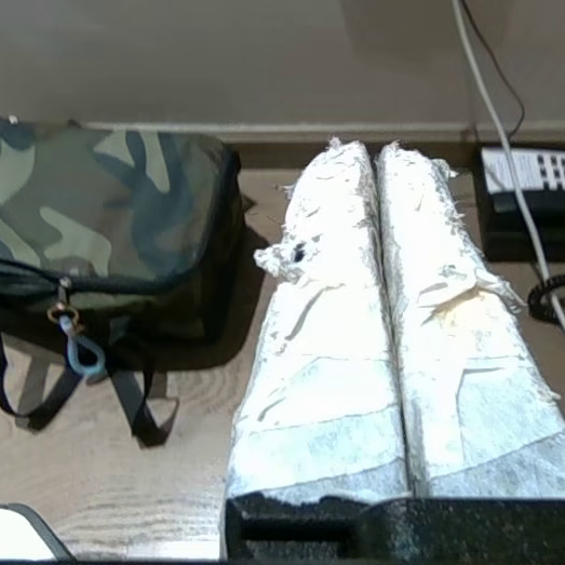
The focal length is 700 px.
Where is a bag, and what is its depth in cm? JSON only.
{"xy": [81, 220], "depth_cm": 73.5}
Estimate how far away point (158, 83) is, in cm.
89.8
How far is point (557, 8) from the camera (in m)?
0.790
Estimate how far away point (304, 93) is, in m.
0.902
